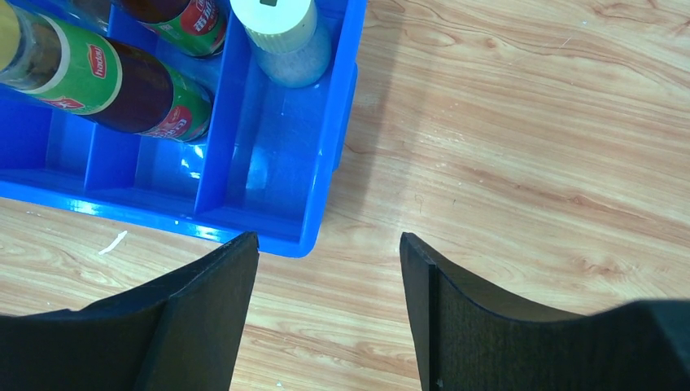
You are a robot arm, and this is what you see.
**is the spot at pixel (238, 185) more distant from the lens than the spot at pixel (87, 99)
(Y/N)**
Y

**In three-dimensional space, how far apart are the spot at pixel (76, 248) and the spot at pixel (578, 199)?**
46.1 cm

**what is distance of the spot at pixel (452, 87) to the camera**
30.6 cm

**quick q: the spot at pixel (164, 50) under 10 cm from the cam? (Y/N)**
N

**need distance the spot at pixel (452, 87) to the spot at pixel (164, 50)**
25.1 cm

**Where along the depth axis is the spot at pixel (76, 248), counting from the camera?**
32.0 cm

**I want to know how far the spot at pixel (87, 99) is from the spot at pixel (426, 75).**
24.8 cm

